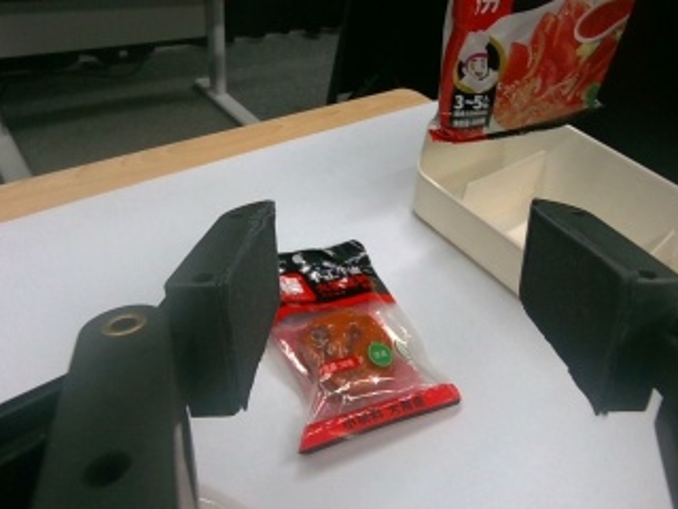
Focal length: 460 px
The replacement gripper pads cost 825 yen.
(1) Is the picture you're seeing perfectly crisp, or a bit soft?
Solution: A bit soft and grainy.
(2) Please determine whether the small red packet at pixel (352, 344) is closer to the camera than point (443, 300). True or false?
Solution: True.
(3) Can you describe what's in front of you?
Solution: My two black gripper fingers are open above a white-covered table, with a small red, black and clear food packet lying between them. Behind it on the right is a cream open box with a larger red food packet at its back. Past the wooden table edge, I can see a grey floor and part of another table.
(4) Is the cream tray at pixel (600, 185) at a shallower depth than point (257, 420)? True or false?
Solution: False.
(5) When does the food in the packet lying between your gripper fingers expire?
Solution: I can't tell the expiry date from this photo.
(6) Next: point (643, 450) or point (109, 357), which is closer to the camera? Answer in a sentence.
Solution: The nearer to the camera, of point (643, 450) and point (109, 357), is point (109, 357).
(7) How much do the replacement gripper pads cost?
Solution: The replacement gripper pads cost 825 yen.
